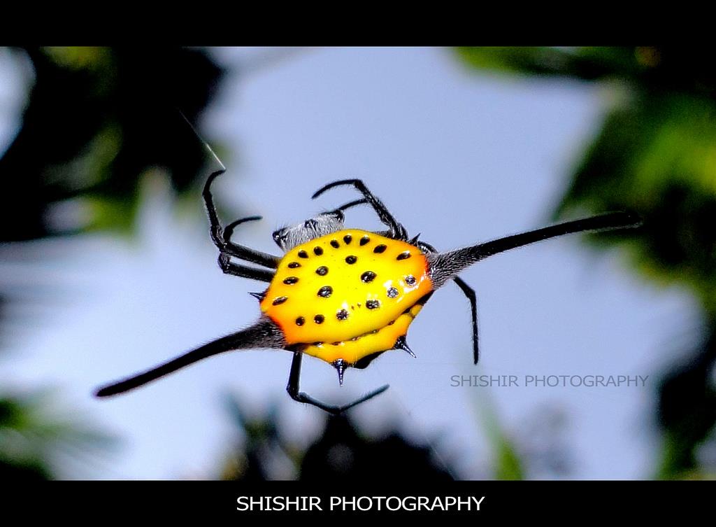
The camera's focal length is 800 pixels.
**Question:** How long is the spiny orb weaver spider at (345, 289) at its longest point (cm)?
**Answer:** 2.8

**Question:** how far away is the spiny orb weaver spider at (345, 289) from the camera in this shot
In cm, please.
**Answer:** 3.9

